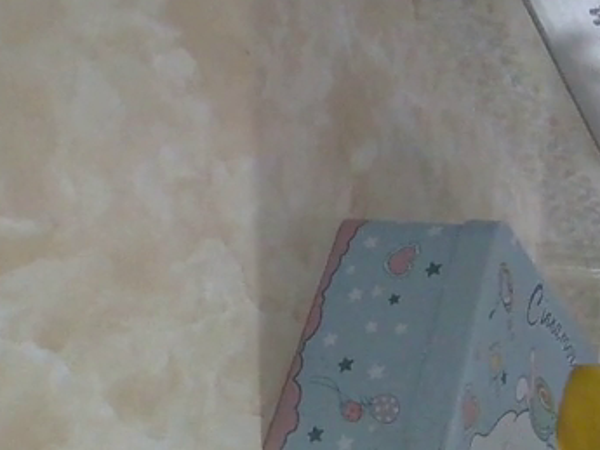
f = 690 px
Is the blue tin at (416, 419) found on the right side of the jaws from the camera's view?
yes
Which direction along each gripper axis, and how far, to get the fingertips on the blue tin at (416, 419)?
right: 74 mm, down: 131 mm, forward: 114 mm
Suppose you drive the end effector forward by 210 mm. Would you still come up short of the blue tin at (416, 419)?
no
